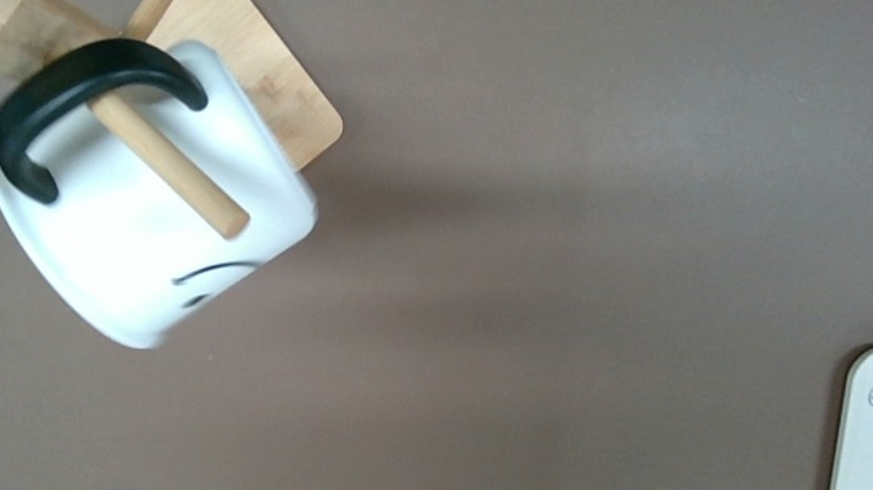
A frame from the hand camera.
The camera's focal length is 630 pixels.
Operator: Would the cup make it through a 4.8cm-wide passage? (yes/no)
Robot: No.
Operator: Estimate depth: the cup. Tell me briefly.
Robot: The cup sits about 20.5cm away.
